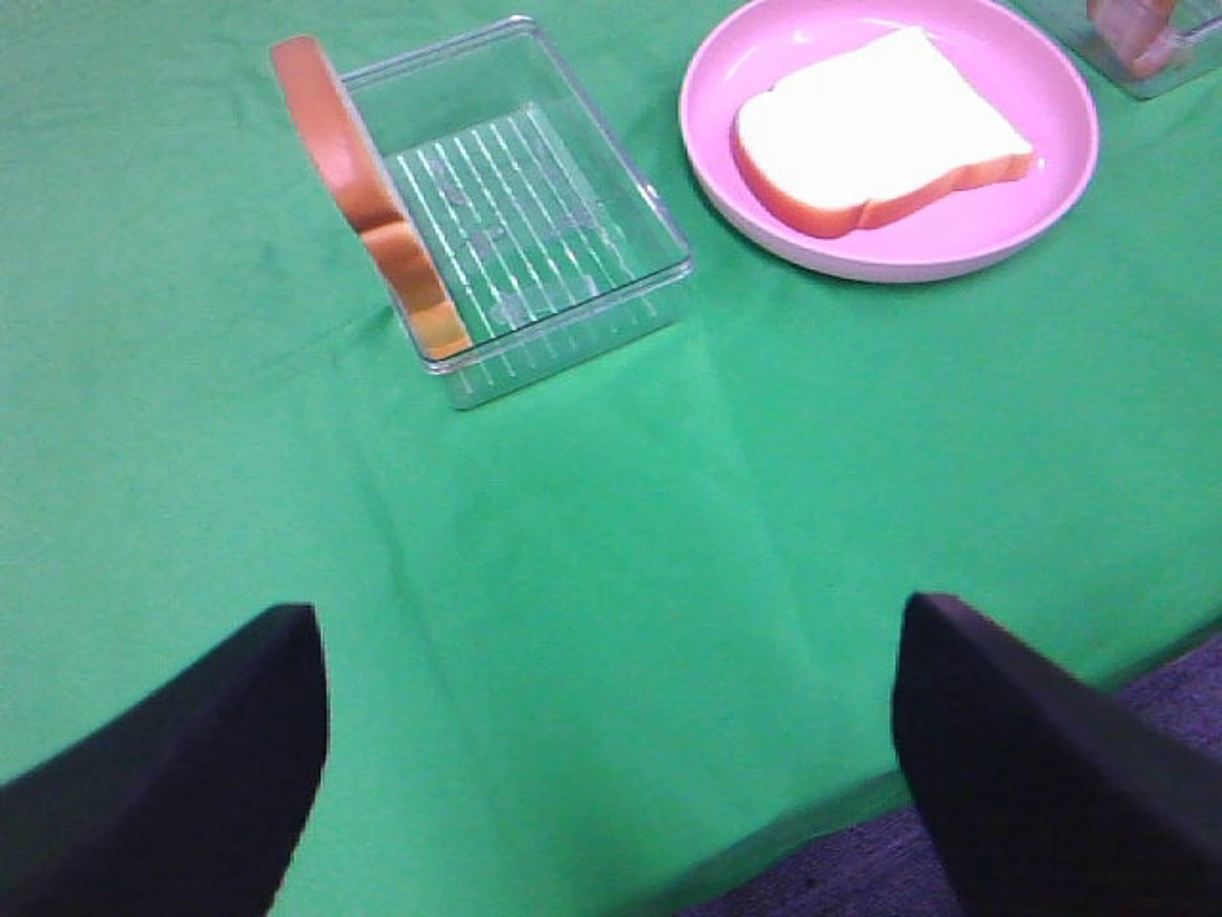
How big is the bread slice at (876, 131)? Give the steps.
Real size ≈ 13.3 cm
Endpoints: (744, 178), (980, 96)
Apparent size = √((980 - 744)² + (178 - 96)²) = 250 px
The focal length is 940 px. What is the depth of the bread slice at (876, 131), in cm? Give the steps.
Distance = focal length × real size / apparent size = 940 × 13.3 / 250 = 50.0 cm
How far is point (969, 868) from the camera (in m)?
0.102
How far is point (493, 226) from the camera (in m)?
0.500
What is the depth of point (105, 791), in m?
0.076
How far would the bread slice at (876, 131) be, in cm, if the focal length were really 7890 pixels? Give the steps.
Distance = focal length × real size / apparent size = 7890 × 13.3 / 250 = 419.7 cm
